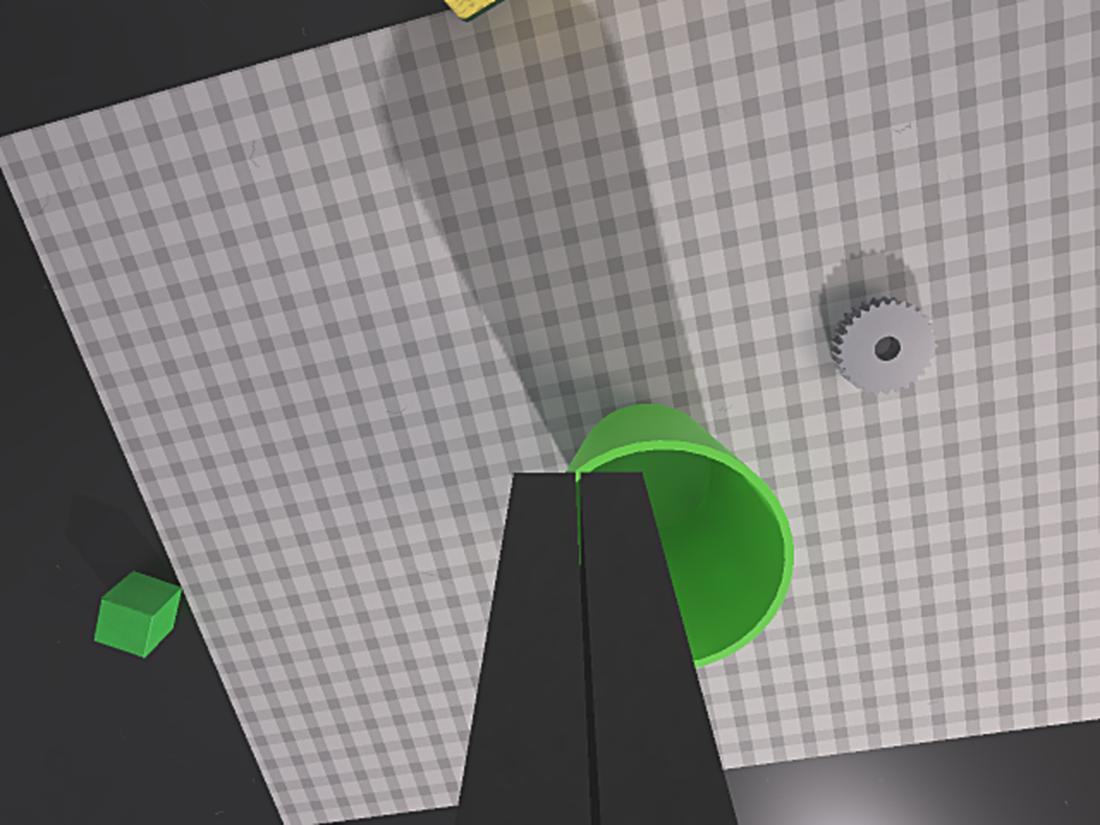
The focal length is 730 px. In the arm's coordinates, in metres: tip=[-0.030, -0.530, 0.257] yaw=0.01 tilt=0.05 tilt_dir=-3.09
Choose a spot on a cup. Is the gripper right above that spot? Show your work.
Cup: at (702, 523)
Where the gripper would land: (591, 317)
Error right in the image ≈ 0.048 m
Error up in the image ≈ -0.086 m
Image right, in the arm's axes = (cos(yaw), sin(yaw)) = (cos(0.01), sin(0.01)) = (1.000, 0.010)
Image up, in the arm's axes = (-sin(yaw), cos(yaw)) = (-0.010, 1.000)
Move = error right · image right + error up · image up = 0.048 · (1.000, 0.010) + (-0.086) · (-0.010, 1.000) = (0.049, -0.086) m
New position = tip + move = (-0.030, -0.530) + (0.049, -0.086) = (0.019, -0.616) m
Length of the move = √(0.049² + (-0.086)²) = 0.099 m
Lined up (within 0.02 m)? 0.099 ≥ 0.02, so no
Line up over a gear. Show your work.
Gear: at (896, 358)
Where the gripper would land: (591, 317)
Error right in the image ≈ 0.121 m
Error up in the image ≈ -0.014 m
Image right, in the arm's axes = (cos(yaw), sin(yaw)) = (cos(0.01), sin(0.01)) = (1.000, 0.010)
Image up, in the arm's axes = (-sin(yaw), cos(yaw)) = (-0.010, 1.000)
Move = error right · image right + error up · image up = 0.121 · (1.000, 0.010) + (-0.014) · (-0.010, 1.000) = (0.121, -0.013) m
New position = tip + move = (-0.030, -0.530) + (0.121, -0.013) = (0.091, -0.543) m
Length of the move = √(0.121² + (-0.013)²) = 0.122 m
Lined up before moving (within 0.02 m)? 0.122 ≥ 0.02, so no
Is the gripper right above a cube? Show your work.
Cube: at (138, 614)
Where the gripper would land: (591, 317)
Error right in the image ≈ -0.206 m
Error up in the image ≈ -0.134 m
Image right, in the arm's axes = (cos(yaw), sin(yaw)) = (cos(0.01), sin(0.01)) = (1.000, 0.010)
Image up, in the arm's axes = (-sin(yaw), cos(yaw)) = (-0.010, 1.000)
Move = error right · image right + error up · image up = -0.206 · (1.000, 0.010) + (-0.134) · (-0.010, 1.000) = (-0.205, -0.136) m
New position = tip + move = (-0.030, -0.530) + (-0.205, -0.136) = (-0.235, -0.666) m
Length of the move = √((-0.205)² + (-0.136)²) = 0.246 m
Lined up (within 0.02 m)? 0.246 ≥ 0.02, so no
